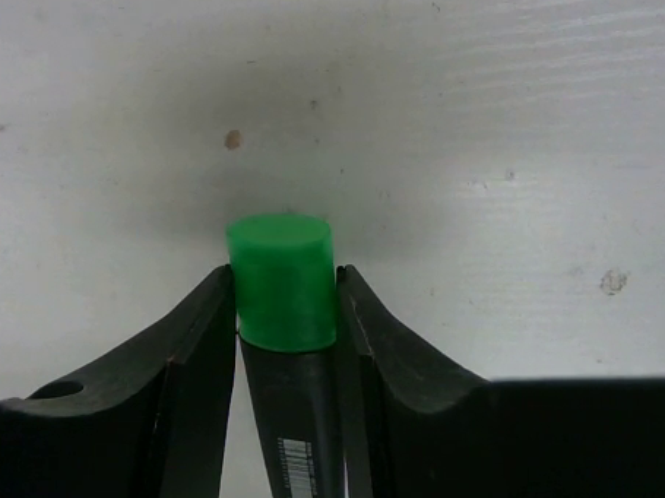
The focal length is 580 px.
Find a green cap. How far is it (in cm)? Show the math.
Location: (281, 251)
Endpoints: (277, 215), (288, 350)
Span in the image = √((288 − 277)² + (350 − 215)²) = 135 px
True span ≈ 3.4 cm
Depth = focal length × true span ÷ span in the image = 580 × 3.4 ÷ 135 = 14.6 cm
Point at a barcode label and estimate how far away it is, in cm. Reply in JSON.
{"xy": [297, 451], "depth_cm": 16.2}
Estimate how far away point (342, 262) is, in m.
0.16
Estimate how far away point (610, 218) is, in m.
0.14
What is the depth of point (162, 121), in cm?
15.2
